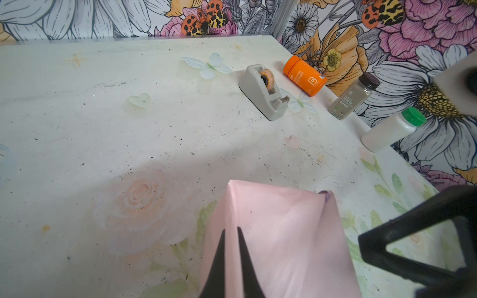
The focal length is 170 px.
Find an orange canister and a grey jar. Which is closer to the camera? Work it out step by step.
Orange canister: at (304, 76), depth ≈ 43.9 cm
Grey jar: at (353, 97), depth ≈ 39.6 cm
Compare the depths: 39.6 < 43.9
Answer: grey jar
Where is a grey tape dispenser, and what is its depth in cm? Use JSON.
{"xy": [260, 90], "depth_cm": 35.2}
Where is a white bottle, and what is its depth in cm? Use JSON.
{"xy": [389, 131], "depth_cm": 37.0}
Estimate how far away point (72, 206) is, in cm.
18.8
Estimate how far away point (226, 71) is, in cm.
41.5
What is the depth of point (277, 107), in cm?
34.2
